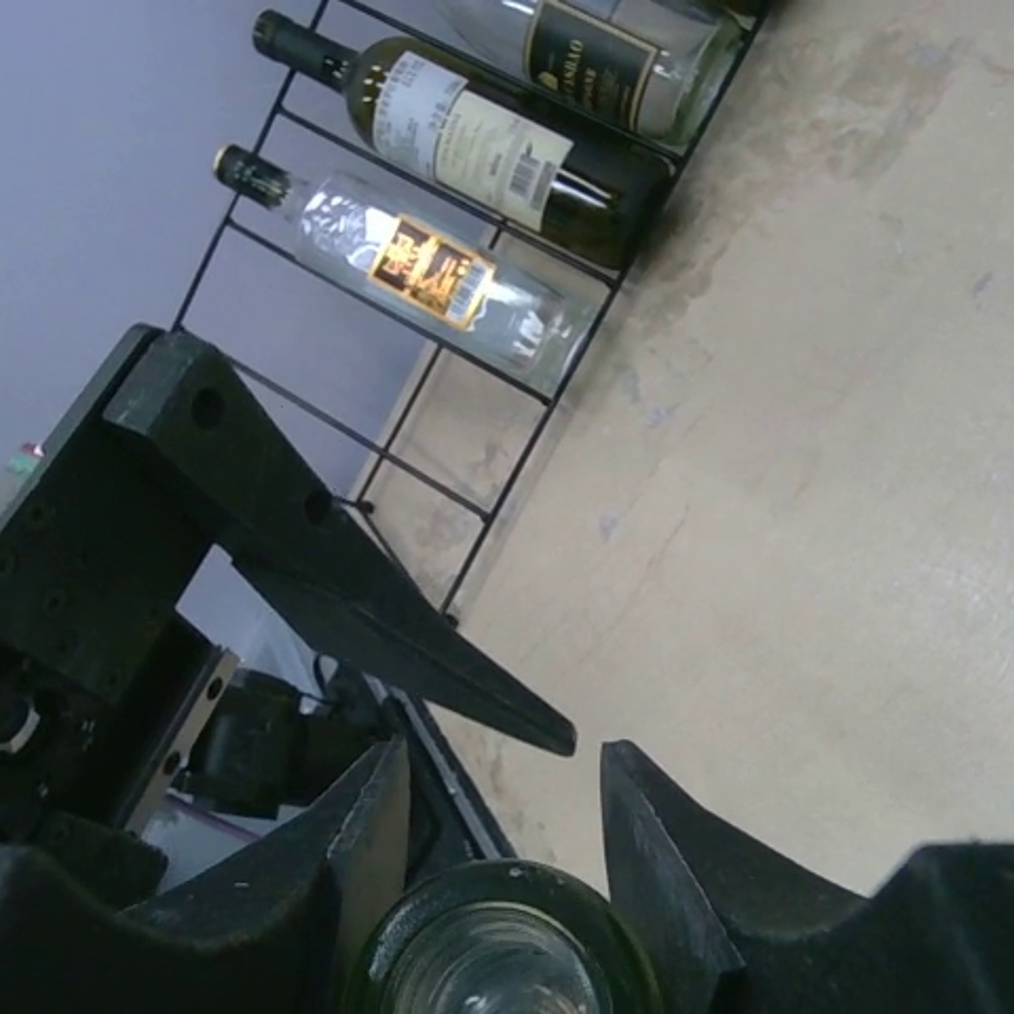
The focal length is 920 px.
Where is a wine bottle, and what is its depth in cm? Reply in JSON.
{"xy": [448, 121], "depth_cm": 55.6}
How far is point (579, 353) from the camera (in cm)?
60.1
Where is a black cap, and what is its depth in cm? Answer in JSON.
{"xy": [243, 170], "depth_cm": 61.3}
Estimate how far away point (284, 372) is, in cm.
81.1
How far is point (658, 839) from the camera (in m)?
0.091
